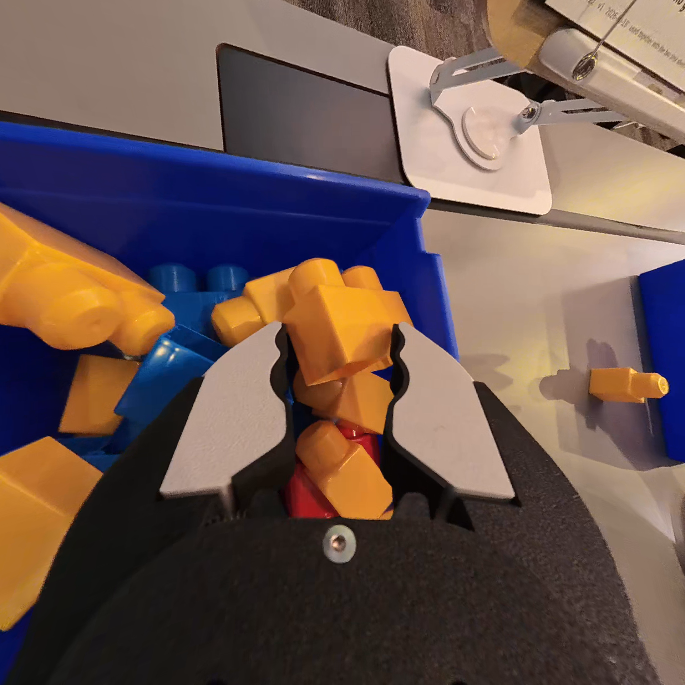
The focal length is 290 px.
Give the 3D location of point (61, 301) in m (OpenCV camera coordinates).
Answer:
(-0.093, -0.013, 0.095)

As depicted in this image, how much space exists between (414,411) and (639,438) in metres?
0.49

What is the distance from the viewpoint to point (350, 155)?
262mm

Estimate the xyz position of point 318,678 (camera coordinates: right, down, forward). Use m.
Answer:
(-0.003, 0.043, 0.037)

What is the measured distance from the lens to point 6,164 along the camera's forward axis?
0.320ft

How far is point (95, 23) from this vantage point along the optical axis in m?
0.20

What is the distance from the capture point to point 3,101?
172 millimetres

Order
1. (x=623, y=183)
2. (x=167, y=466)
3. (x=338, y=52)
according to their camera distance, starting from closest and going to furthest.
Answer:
(x=167, y=466)
(x=338, y=52)
(x=623, y=183)

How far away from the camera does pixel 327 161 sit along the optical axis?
252 mm

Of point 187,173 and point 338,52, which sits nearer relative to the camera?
point 187,173

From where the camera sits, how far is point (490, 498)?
0.201 feet

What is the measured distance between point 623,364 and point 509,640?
0.49 m

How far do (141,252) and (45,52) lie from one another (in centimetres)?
16.1

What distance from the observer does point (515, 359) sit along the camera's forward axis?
1.015 feet

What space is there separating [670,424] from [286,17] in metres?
0.65

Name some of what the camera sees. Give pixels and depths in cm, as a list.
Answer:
- dark panel [304, 111]: 25.0 cm
- blue bin [222, 192]: 12.7 cm
- single orange block [626, 385]: 31.9 cm

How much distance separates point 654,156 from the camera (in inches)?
19.94
